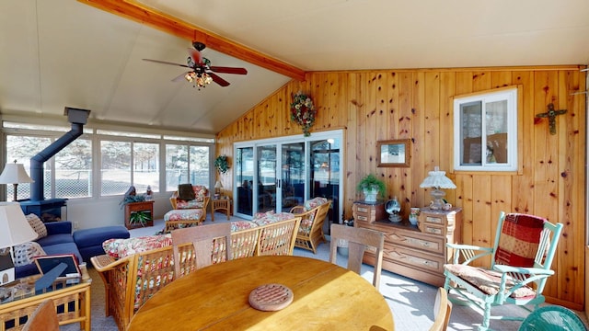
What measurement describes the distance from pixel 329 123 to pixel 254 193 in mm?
2872

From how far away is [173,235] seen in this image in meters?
1.80

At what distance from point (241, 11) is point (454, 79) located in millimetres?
2793

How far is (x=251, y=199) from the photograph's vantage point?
6.72 metres

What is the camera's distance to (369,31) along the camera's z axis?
275 cm

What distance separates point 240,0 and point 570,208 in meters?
3.96

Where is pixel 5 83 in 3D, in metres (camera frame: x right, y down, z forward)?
(-4.65, -1.32, 4.04)

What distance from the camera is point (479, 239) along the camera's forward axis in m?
3.10

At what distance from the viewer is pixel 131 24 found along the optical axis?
3258 mm

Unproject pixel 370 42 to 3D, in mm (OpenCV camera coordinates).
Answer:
(920, -1489, 3049)

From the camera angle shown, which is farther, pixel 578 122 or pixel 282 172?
pixel 282 172

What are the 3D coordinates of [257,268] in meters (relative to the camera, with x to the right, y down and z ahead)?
(-0.24, 0.67, 1.65)

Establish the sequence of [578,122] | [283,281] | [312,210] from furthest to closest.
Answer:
[312,210]
[578,122]
[283,281]

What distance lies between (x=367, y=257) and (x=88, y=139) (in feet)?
21.3

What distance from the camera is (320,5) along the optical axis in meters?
2.43

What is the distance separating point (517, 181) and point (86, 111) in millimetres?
7319

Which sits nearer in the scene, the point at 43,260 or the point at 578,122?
the point at 43,260

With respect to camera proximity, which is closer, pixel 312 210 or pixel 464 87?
pixel 464 87

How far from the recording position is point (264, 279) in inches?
58.1

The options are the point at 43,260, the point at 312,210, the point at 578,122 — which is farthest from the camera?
the point at 312,210

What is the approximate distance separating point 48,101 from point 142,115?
5.20 feet

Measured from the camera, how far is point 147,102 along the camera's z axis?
538 cm

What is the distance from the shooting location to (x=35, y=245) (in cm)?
250
